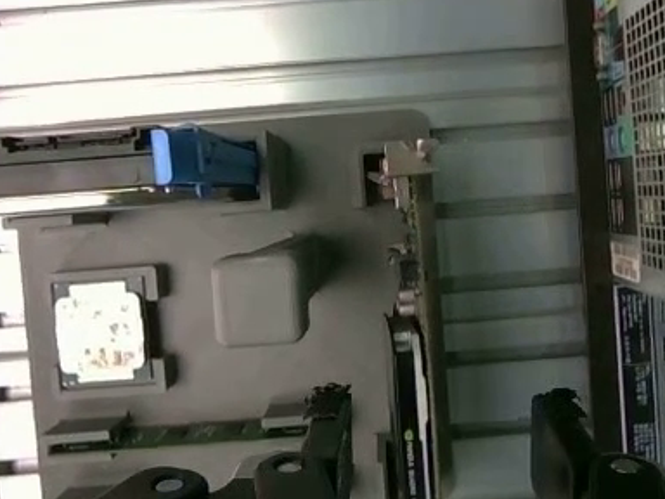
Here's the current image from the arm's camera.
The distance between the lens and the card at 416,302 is 0.284 meters.
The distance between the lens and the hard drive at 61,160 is 0.214 meters.
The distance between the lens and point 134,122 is 0.371 meters.
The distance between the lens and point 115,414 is 0.371 meters.
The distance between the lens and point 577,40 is 0.326 meters.
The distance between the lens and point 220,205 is 0.325 meters.
